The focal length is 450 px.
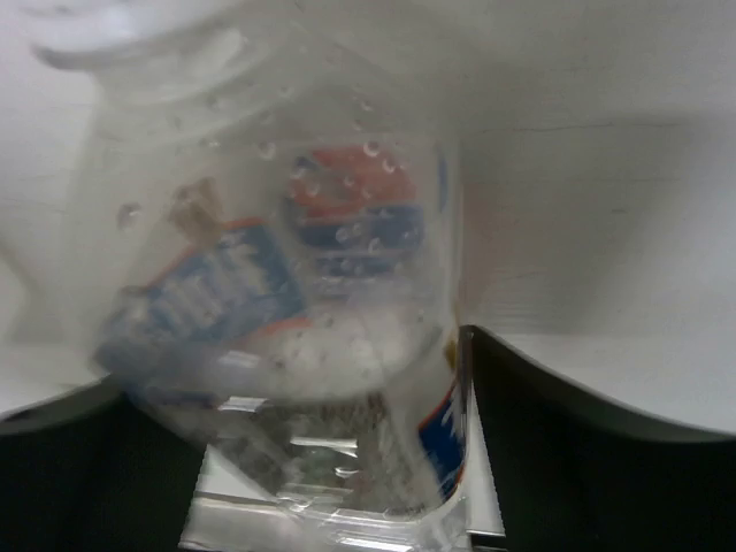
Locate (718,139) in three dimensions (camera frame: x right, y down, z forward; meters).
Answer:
(0.068, -0.028, 0.087)

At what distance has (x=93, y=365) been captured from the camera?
0.232m

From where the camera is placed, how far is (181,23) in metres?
0.084

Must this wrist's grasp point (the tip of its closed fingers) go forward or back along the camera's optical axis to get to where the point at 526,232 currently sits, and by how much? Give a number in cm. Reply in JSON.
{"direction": "back", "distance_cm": 3.5}

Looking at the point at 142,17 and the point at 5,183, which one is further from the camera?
the point at 5,183

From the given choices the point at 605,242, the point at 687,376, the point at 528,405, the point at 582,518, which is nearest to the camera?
the point at 582,518

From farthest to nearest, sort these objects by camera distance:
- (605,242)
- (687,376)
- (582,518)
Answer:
(687,376) → (605,242) → (582,518)

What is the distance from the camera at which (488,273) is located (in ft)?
0.420

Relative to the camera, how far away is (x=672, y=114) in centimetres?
8.4

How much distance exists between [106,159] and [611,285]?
0.139 meters

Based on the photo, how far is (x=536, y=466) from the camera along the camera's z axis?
82 millimetres

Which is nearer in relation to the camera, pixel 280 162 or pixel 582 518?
pixel 582 518

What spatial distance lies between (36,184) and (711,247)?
7.13 inches

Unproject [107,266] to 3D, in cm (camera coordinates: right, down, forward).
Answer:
(-8.9, -0.6, 15.2)

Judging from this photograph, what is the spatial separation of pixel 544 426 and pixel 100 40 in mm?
113

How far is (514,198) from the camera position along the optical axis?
10.6 centimetres

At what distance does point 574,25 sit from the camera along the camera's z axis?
0.075 metres

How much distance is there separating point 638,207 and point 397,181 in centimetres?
5.6

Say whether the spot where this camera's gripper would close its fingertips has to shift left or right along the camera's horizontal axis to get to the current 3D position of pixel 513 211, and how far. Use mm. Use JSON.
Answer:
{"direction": "right", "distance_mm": 41}

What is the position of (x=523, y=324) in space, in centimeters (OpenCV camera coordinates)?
(5.0, 1.4, 14.6)

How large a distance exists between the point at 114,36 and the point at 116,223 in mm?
58

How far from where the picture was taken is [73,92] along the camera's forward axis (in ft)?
0.331

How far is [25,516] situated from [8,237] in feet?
0.413

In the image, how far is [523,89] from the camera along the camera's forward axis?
0.279ft

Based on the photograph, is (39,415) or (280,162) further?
(280,162)

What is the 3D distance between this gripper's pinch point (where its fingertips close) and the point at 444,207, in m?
0.060

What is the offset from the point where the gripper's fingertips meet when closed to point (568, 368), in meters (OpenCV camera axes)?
(0.079, 0.015, 0.013)
